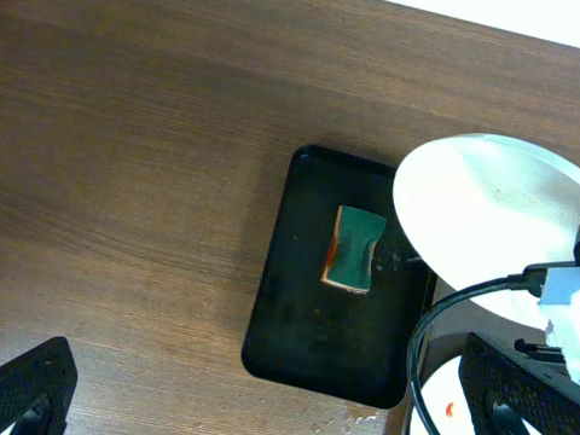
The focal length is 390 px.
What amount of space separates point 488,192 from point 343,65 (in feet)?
1.01

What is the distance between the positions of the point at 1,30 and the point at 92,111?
6.54 inches

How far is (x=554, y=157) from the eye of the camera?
0.813ft

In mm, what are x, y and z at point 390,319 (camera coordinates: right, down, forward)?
(122, 124, 483)

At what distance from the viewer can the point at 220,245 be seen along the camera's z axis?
1.565ft

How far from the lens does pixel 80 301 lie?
450mm

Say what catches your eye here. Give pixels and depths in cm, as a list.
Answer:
- small black tray [319,326]: 47.3 cm

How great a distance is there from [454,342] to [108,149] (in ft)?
1.61

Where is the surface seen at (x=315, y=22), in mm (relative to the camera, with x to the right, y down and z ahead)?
(35, -266, 536)

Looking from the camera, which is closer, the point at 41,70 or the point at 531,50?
the point at 41,70

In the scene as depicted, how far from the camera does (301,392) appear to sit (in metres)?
0.46

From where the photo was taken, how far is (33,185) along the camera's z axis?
1.521 ft

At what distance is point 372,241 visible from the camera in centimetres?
47.4

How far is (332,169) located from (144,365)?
327 millimetres

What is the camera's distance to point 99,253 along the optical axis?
460mm

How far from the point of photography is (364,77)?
530 mm

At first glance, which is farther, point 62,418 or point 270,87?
point 270,87

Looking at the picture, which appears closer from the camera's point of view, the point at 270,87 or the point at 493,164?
the point at 493,164
